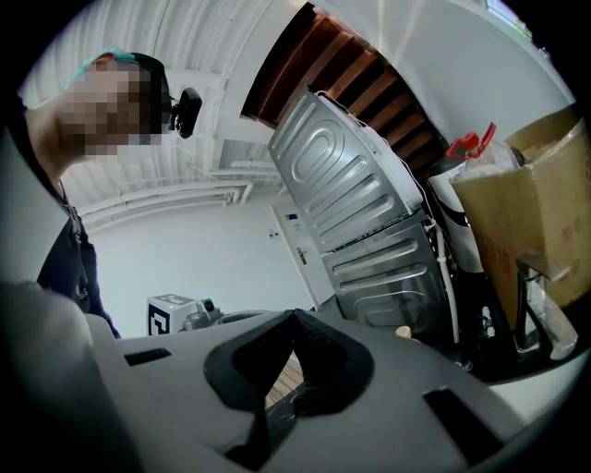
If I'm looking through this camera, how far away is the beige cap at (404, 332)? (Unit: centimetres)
~20.2 centimetres

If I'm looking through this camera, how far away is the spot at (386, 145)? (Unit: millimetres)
~510 millimetres

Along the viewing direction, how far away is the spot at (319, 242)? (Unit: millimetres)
~725 millimetres

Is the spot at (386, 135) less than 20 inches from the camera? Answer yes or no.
No

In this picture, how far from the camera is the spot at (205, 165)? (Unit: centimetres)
~129.9 centimetres

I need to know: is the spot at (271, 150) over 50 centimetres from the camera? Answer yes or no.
Yes

